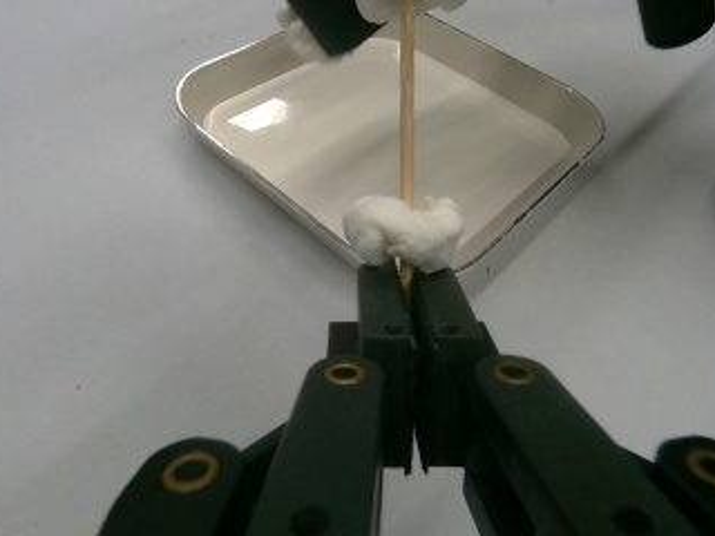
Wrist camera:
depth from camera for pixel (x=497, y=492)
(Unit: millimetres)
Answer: It's about 65 millimetres away.
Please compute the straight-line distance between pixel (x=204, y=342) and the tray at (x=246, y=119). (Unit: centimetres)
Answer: Roughly 11.3 centimetres in a straight line.
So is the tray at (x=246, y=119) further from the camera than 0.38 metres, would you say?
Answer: No
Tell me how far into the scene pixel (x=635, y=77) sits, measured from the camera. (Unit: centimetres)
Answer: 28.2 centimetres from the camera.
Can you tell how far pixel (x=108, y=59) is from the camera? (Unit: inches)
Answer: Pixel (x=108, y=59) sits about 9.6 inches away.
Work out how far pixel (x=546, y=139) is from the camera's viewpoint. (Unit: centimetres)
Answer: Close to 23.3 centimetres.
